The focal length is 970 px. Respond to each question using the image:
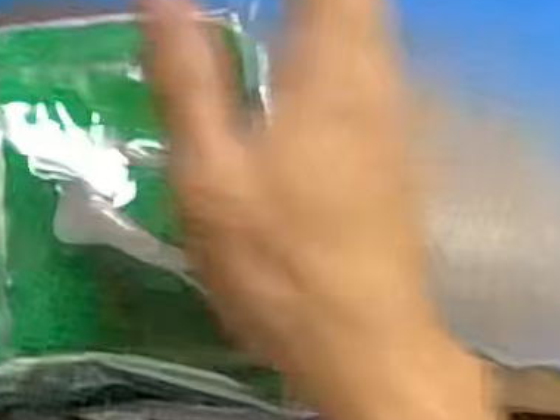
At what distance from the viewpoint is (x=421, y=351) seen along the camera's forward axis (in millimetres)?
297

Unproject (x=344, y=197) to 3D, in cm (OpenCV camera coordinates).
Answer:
(1.7, -0.4, 29.3)

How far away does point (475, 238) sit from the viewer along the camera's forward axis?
0.446 meters

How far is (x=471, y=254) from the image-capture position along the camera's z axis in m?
0.446

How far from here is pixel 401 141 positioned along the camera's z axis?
313 mm

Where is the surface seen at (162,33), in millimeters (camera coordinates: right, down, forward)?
(-36, -53, 290)

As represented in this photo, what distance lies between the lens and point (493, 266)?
1.456ft

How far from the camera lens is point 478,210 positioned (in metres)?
0.447

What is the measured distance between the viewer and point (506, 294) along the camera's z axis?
0.441 meters

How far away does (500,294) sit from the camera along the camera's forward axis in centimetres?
44.1

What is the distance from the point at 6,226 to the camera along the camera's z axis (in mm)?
327

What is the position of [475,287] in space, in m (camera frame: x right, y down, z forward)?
(0.080, 0.032, 0.443)
